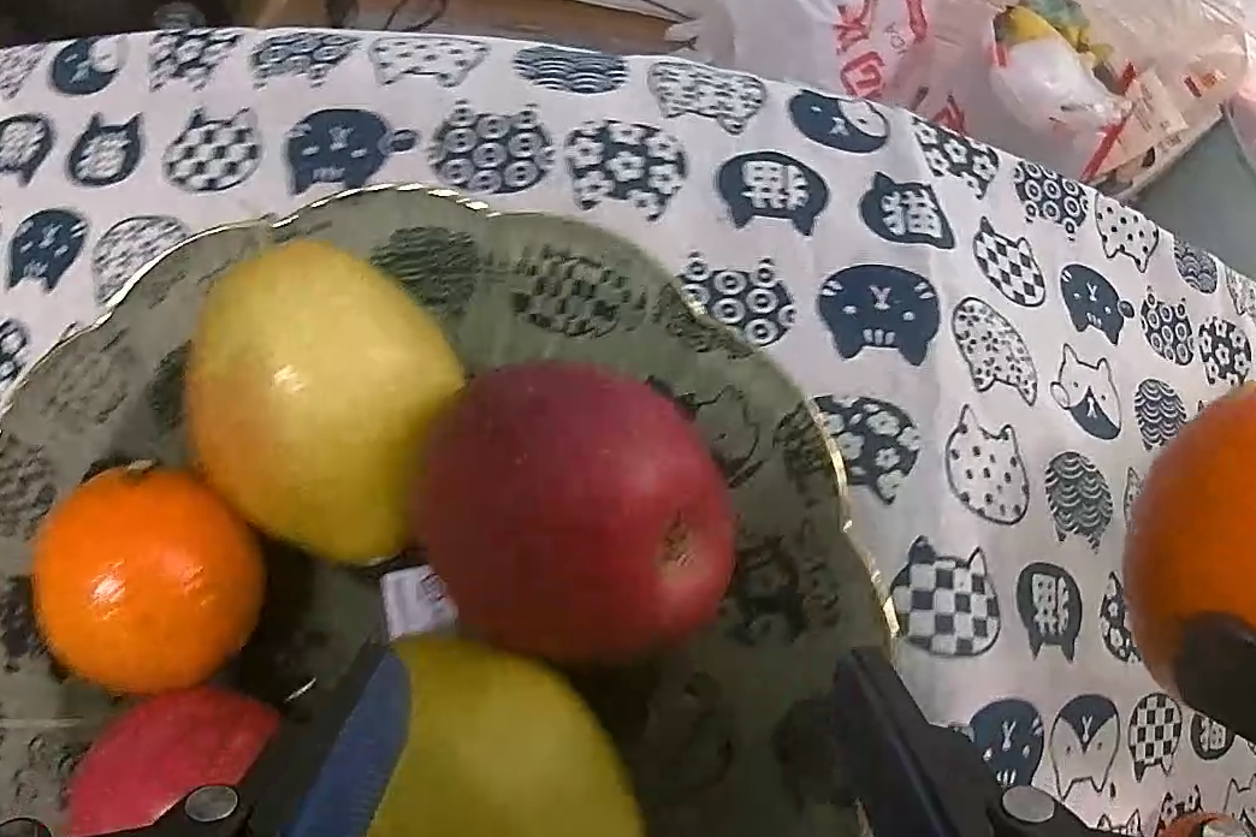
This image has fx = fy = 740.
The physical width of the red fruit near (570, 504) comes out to 7 cm.
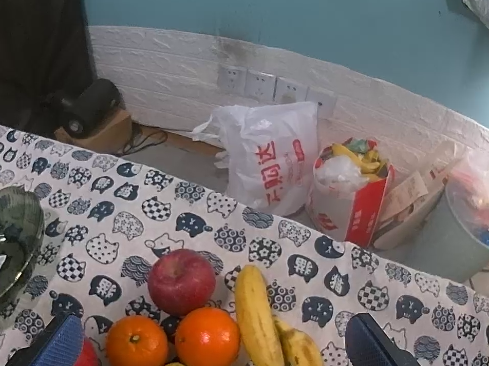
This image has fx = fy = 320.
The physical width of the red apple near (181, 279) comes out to 7 cm.
